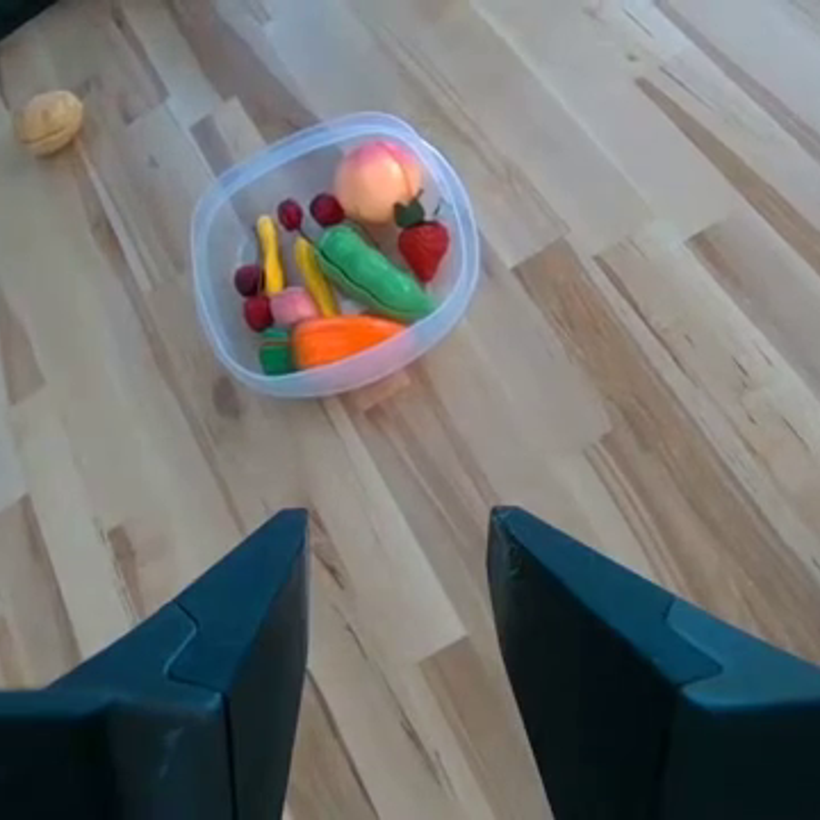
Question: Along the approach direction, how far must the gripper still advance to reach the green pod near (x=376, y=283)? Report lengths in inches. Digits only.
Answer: 13.9

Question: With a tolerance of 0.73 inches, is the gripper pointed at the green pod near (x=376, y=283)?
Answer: No

